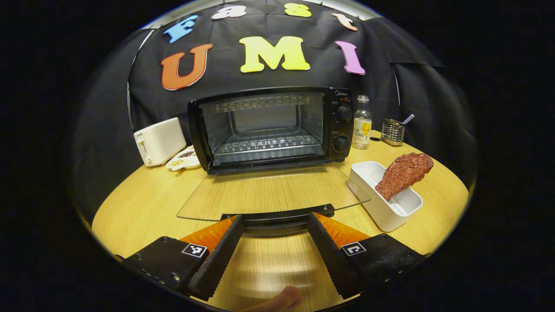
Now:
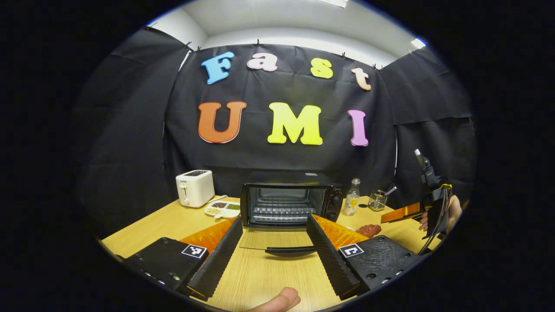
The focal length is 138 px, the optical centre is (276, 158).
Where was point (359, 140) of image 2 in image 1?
[354, 68]
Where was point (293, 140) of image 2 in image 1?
[273, 66]
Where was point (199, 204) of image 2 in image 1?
[163, 159]
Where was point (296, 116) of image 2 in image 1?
[274, 45]
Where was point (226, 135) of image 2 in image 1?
[192, 77]
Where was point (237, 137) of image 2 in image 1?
[204, 75]
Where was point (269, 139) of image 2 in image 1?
[243, 69]
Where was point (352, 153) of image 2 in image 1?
[348, 80]
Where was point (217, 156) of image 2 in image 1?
[184, 102]
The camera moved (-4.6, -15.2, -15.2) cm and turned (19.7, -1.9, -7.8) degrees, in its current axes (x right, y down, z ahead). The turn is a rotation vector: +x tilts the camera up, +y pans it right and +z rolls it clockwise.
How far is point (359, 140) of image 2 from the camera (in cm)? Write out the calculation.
In image 1: (354, 68)
Lens distortion: too large to triangulate
Estimated depth ~ 81.1 cm
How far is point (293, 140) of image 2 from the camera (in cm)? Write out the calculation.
In image 1: (273, 66)
Lens distortion: too large to triangulate
Estimated depth ~ 81.2 cm
